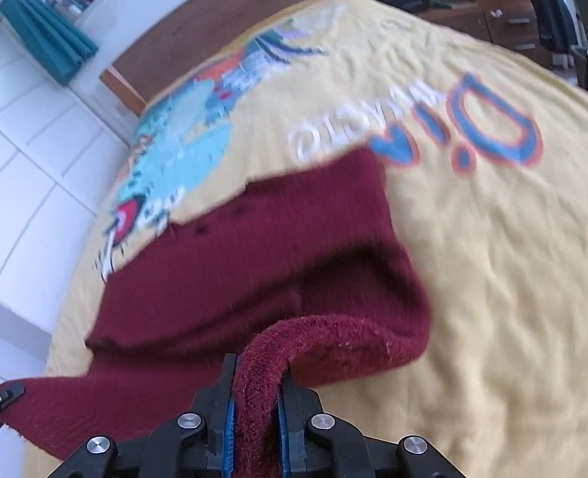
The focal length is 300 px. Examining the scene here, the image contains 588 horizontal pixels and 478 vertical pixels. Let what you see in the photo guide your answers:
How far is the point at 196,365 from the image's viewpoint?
0.289 meters

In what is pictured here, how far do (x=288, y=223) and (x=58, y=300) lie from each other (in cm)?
123.9

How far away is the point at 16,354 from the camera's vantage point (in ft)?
3.363

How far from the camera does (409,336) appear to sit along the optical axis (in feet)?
0.655

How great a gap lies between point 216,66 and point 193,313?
4.278 ft

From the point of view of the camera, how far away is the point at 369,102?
0.476m

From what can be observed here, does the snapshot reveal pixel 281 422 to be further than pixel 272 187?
No

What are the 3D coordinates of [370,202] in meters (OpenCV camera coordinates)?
(0.077, -0.038, 0.294)

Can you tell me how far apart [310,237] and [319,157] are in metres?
0.183

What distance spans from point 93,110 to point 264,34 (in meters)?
1.275

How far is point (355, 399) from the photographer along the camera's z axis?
20.7 centimetres

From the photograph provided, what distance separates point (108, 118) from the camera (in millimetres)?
1637

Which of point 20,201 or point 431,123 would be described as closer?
point 431,123

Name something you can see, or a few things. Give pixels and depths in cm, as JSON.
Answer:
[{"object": "sweater", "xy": [289, 254], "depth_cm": 29.3}, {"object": "bedspread", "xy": [507, 292], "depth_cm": 19.4}]

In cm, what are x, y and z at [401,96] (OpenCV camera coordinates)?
(18.7, -24.6, 44.6)

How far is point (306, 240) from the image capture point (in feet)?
0.961

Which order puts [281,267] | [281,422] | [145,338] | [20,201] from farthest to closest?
1. [20,201]
2. [145,338]
3. [281,267]
4. [281,422]

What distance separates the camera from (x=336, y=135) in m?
0.447
